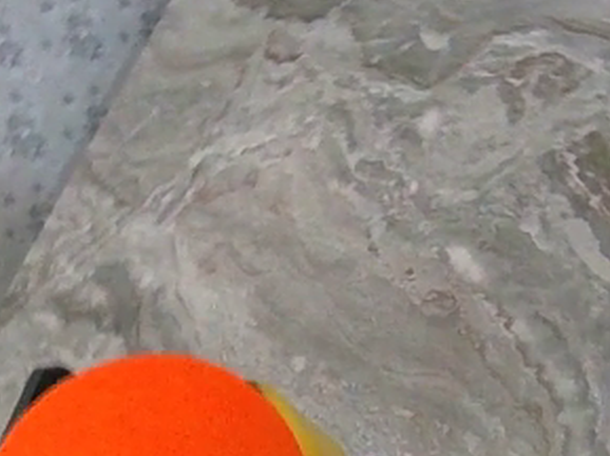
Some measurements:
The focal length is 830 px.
(1) Depth comparison between the spot at (589, 212) and the spot at (157, 51): which is farther?
Solution: The spot at (157, 51).
(2) Depth of the spot at (543, 3) from the viewer? Round it.
Solution: Around 53 cm.
(3) What depth does the camera see the spot at (115, 319) at? Round it.
Solution: Around 62 cm.
(4) Out of the spot at (169, 146) and the spot at (524, 24), which is closer in?
Solution: The spot at (524, 24).
